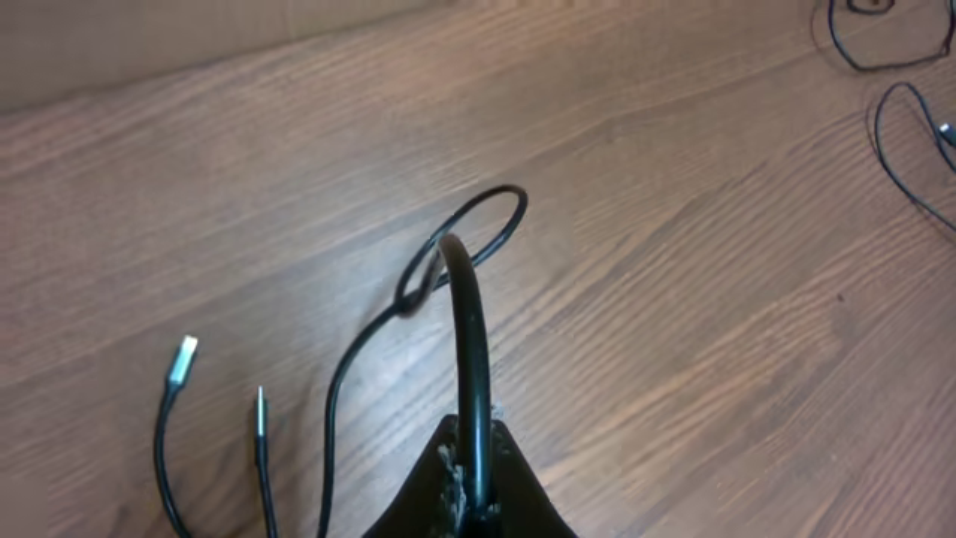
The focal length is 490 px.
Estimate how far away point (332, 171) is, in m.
0.36
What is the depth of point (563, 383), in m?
0.37
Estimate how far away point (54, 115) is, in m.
0.32
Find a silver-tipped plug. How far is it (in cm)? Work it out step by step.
Location: (181, 368)
Edges: (174, 384), (192, 337)
Size in pixels = √((192 − 174)² + (384 − 337)²) = 50 px
True size ≈ 3.0 cm
Distance = focal length × true size / size in pixels = 490 × 3.0 / 50 = 29.4 cm
